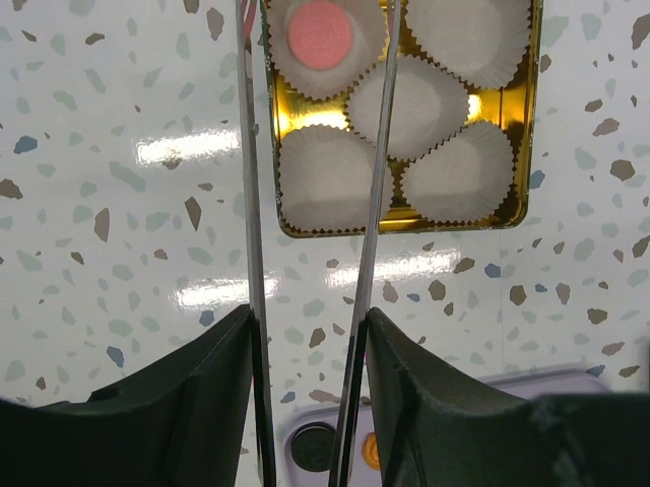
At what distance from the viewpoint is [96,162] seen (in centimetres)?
30.3

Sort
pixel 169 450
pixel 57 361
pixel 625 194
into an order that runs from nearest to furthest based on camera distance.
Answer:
1. pixel 169 450
2. pixel 625 194
3. pixel 57 361

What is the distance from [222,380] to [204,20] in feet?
0.91

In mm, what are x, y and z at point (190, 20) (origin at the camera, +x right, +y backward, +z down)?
(-101, -281, -162)

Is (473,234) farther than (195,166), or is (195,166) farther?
(473,234)

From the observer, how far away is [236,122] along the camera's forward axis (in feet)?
0.98

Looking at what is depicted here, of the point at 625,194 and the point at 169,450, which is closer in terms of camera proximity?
the point at 169,450

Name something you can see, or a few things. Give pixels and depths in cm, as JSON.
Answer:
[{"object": "gold tin", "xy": [528, 122], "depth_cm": 25.9}, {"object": "pink cookie", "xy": [319, 32], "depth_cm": 27.1}, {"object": "white paper cup", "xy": [296, 76], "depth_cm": 26.8}]

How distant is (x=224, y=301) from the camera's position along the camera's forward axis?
13.17 inches

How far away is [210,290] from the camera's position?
1.087 feet

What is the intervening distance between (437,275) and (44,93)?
33.5 cm

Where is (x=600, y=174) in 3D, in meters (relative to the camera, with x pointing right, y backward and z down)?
(0.218, -0.317, -0.059)

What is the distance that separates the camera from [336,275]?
331mm

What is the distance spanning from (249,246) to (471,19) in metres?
0.23

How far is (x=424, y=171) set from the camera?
0.29 metres

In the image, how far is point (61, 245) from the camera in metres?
0.32

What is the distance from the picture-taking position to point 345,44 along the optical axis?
10.60 inches

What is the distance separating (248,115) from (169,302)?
16.8 cm
